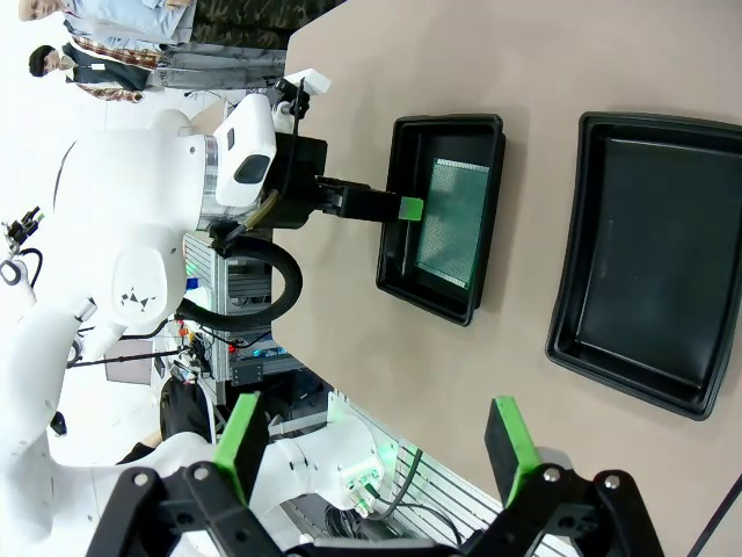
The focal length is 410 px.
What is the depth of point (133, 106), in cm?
232.8
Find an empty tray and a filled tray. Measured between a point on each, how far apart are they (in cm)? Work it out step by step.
Empty tray: pixel (649, 257), depth: about 25.2 cm
Filled tray: pixel (400, 261), depth: about 46.3 cm
Offset across the image: about 16.9 cm
Depth offset = 46.3 - 25.2 = 21.1 cm
Total distance = sqrt(offset across the image^2 + depth offset^2) = sqrt(16.9^2 + 21.1^2) = 27.0 cm
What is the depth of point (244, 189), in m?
0.313
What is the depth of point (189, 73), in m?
2.059
